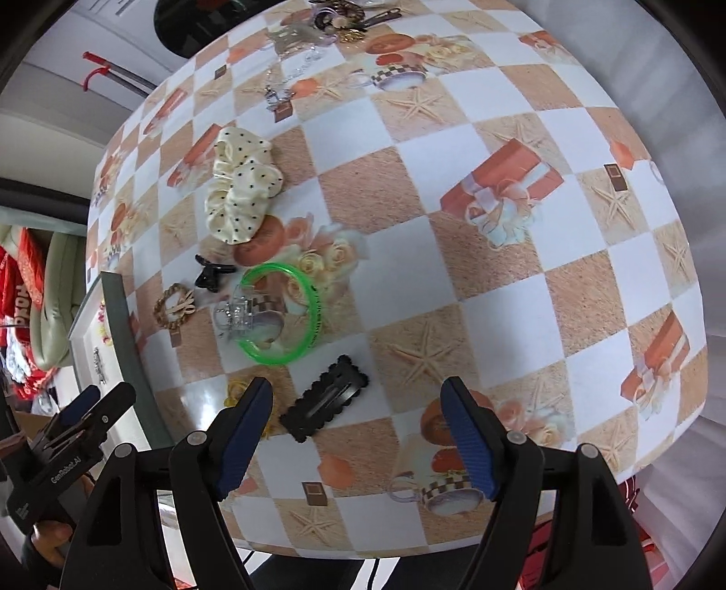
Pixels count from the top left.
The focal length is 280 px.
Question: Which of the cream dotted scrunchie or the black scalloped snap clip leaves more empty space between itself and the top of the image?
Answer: The black scalloped snap clip.

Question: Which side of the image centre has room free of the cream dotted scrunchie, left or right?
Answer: Right.

